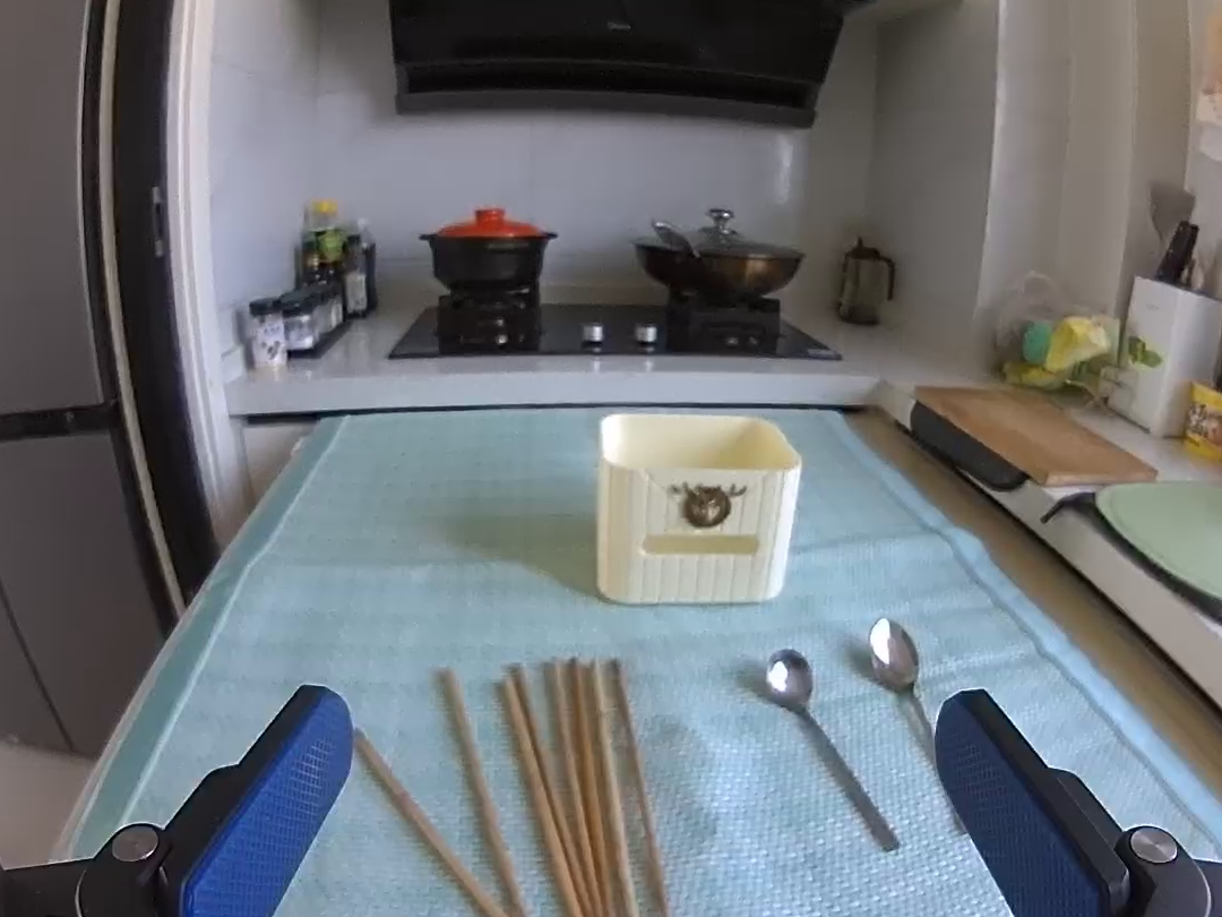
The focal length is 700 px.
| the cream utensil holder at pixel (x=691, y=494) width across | 158 mm |
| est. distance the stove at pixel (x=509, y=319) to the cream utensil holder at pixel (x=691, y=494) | 767 mm |
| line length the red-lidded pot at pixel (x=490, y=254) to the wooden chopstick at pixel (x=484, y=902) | 1040 mm |
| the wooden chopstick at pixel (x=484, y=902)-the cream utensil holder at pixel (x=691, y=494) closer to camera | the wooden chopstick |
